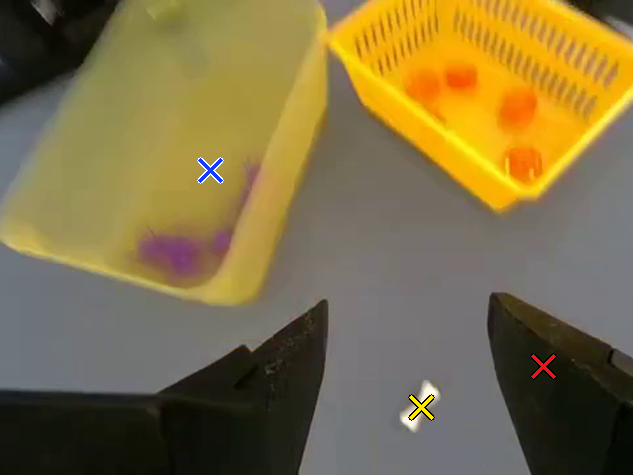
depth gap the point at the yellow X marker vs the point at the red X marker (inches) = 5.7
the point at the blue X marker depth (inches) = 11.7
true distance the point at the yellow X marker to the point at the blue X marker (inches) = 7.9
